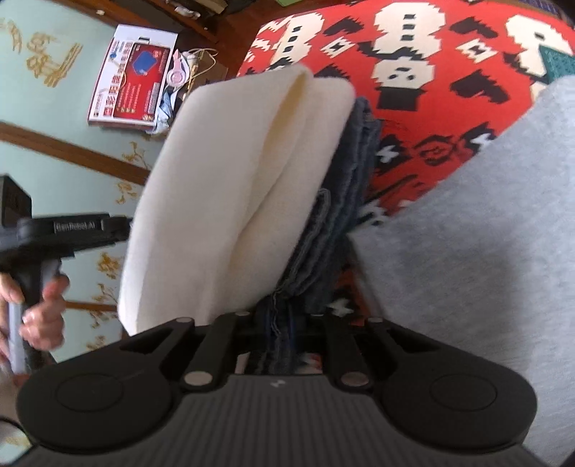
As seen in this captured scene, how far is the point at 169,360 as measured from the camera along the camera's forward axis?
0.063m

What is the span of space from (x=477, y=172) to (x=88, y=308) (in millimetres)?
1544

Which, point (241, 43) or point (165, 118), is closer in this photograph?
point (165, 118)

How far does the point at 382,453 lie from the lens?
3.2 centimetres

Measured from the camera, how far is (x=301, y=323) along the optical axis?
93 millimetres

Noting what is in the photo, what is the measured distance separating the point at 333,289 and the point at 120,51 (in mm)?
1382

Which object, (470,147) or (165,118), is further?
(165,118)

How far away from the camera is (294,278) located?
0.467 ft

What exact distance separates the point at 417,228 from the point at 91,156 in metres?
1.336

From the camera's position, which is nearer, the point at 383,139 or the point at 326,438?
the point at 326,438

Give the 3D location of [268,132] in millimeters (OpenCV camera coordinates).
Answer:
(-4, -47, 115)

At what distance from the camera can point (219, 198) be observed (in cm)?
12.3

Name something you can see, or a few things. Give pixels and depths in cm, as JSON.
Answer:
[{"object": "cream cloth", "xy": [234, 201], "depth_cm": 11.8}, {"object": "grey knit garment", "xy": [485, 233], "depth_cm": 11.3}]

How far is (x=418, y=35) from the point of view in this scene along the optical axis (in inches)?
6.00

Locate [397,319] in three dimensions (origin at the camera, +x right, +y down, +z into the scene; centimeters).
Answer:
(6.8, 4.7, 13.5)

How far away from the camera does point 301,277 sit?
0.469 feet

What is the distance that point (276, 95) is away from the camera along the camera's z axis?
0.375 feet

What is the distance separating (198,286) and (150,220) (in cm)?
7.1
